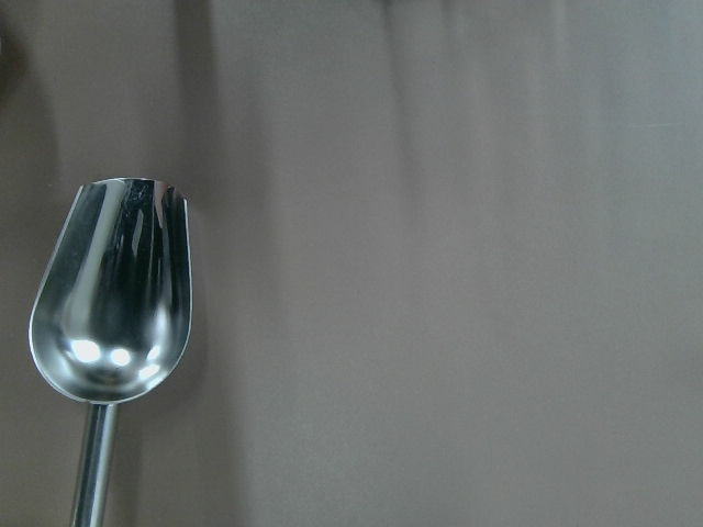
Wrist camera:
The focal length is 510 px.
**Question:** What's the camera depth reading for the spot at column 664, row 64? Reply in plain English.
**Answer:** I'd say 37.5 cm.

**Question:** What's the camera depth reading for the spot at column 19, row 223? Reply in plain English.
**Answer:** I'd say 35.0 cm.

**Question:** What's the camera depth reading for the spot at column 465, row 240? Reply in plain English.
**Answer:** I'd say 36.9 cm.

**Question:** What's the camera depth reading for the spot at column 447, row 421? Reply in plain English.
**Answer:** I'd say 37.2 cm.

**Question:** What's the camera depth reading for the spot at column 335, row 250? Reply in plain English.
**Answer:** I'd say 36.3 cm.

